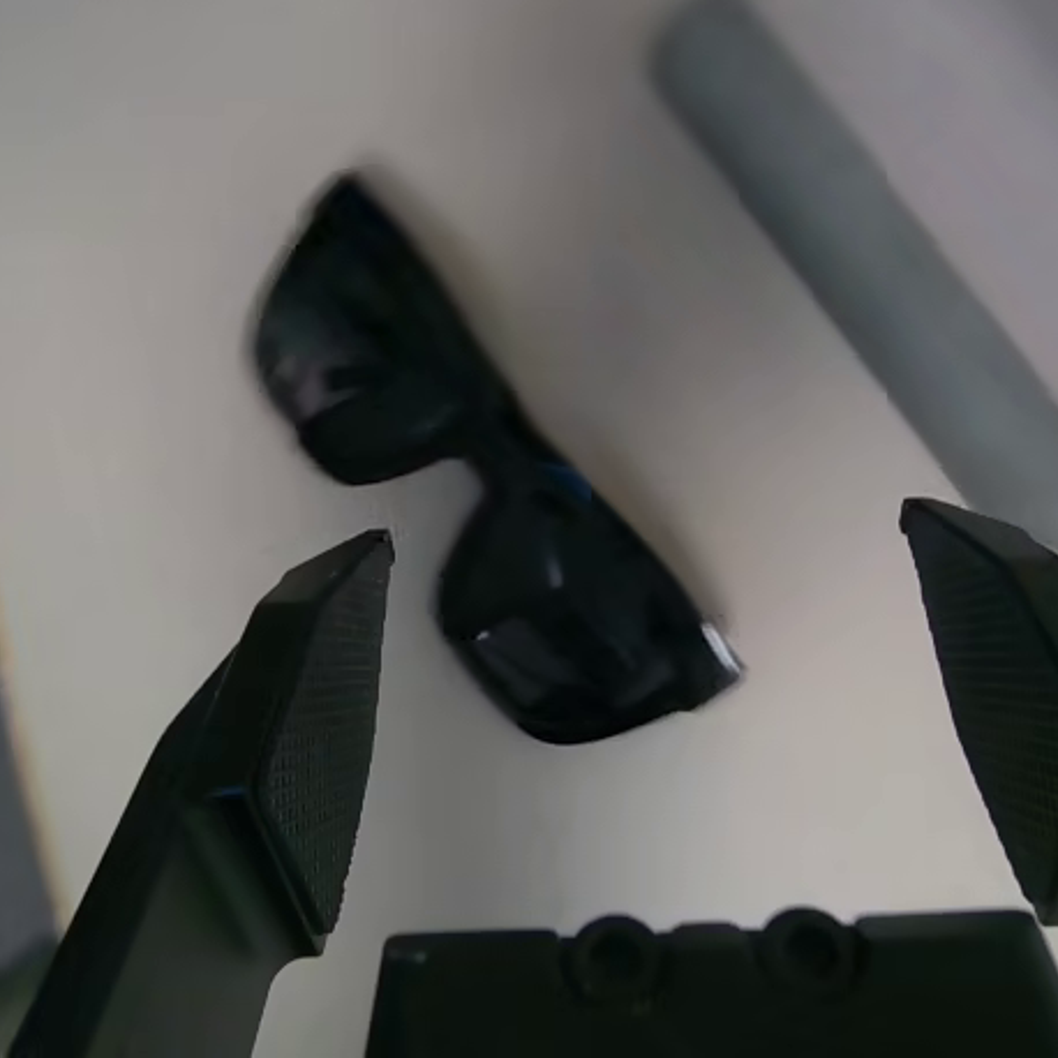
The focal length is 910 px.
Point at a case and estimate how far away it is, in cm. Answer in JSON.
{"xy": [1006, 271], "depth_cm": 23.1}
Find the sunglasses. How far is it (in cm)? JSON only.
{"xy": [477, 546], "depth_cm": 20.3}
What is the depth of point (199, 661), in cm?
21.0
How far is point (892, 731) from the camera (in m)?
0.217
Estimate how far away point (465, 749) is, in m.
0.211
